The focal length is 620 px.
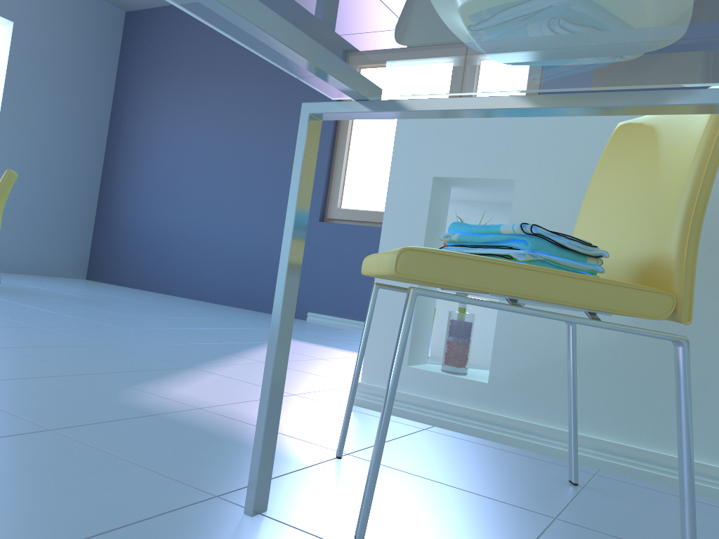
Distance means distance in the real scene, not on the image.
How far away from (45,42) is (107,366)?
14.7ft

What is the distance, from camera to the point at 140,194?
544 centimetres

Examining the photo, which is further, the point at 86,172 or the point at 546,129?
the point at 86,172

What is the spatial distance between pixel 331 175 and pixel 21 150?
2621 mm

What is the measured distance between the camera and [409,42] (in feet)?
2.11

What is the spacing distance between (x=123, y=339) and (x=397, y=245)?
119 cm

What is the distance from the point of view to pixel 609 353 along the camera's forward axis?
1.35 metres

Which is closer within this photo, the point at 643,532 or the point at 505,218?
the point at 643,532

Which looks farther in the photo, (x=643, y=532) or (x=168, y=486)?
(x=643, y=532)

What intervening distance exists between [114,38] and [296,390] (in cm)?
508

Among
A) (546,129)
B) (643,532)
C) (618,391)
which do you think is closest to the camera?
(643,532)

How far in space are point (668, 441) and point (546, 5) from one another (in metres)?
1.06

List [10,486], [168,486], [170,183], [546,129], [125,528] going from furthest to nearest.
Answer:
[170,183], [546,129], [168,486], [10,486], [125,528]

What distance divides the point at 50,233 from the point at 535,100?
5.49 meters

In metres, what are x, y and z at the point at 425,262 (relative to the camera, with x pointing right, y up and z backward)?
(0.08, 0.01, -0.78)

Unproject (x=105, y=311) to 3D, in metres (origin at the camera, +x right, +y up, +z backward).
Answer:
(-1.28, -0.21, -3.13)

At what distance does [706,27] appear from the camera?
52cm

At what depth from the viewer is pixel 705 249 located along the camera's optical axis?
4.19 ft

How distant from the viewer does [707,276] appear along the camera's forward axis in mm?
1272

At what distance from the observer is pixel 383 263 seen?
2.90ft

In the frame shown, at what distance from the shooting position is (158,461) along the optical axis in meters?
0.99

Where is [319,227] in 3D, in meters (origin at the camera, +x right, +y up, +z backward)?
(-0.29, 0.30, -4.45)

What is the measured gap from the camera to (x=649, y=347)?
4.31 ft
